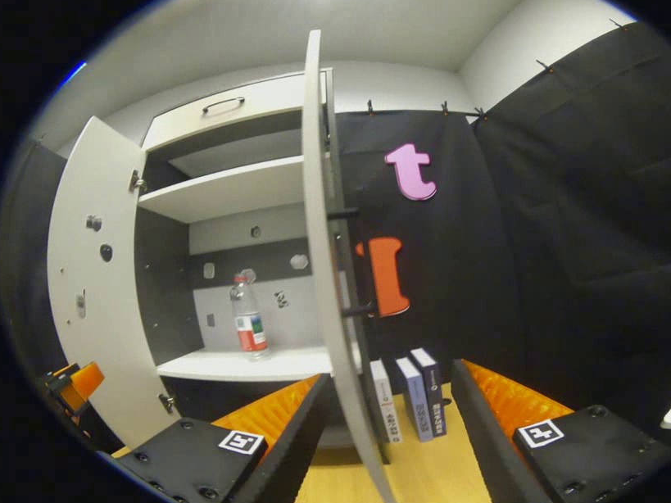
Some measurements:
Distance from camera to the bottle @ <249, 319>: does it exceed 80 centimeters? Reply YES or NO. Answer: NO
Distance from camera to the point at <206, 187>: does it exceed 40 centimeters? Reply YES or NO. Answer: YES
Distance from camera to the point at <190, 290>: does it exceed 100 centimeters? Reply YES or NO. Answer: NO
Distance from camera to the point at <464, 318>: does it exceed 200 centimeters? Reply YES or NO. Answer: NO
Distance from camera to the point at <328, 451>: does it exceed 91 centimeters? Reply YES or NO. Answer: NO
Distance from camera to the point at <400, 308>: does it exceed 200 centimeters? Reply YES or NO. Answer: NO
